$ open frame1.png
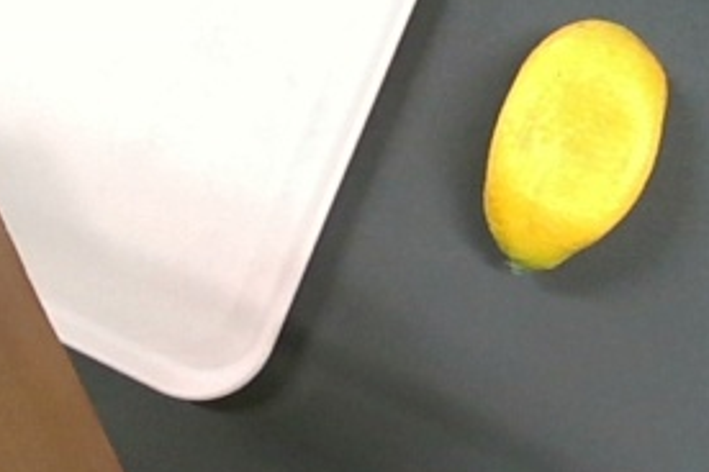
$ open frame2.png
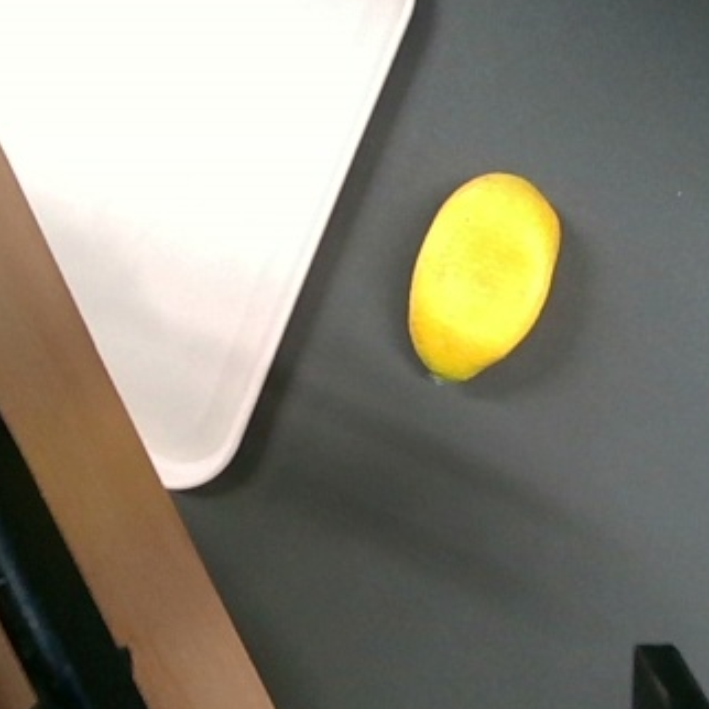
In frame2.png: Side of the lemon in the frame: right.
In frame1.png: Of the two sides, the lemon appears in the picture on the right.
